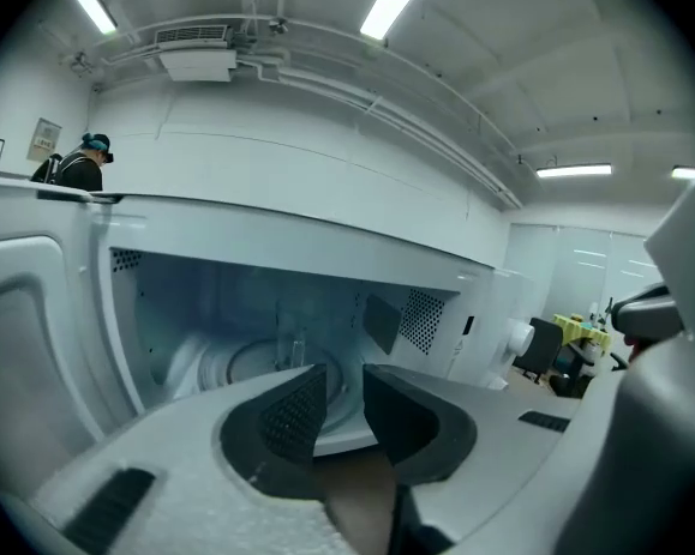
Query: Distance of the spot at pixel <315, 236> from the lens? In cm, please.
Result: approx. 10.2 cm
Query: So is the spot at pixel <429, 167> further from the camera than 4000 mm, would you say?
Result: no
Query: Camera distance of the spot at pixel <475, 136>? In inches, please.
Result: approx. 88.5 in
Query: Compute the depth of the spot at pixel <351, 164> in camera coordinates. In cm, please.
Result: approx. 222.3 cm
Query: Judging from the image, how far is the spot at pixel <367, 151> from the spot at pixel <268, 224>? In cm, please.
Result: approx. 281.2 cm
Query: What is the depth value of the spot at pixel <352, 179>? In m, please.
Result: approx. 2.267 m
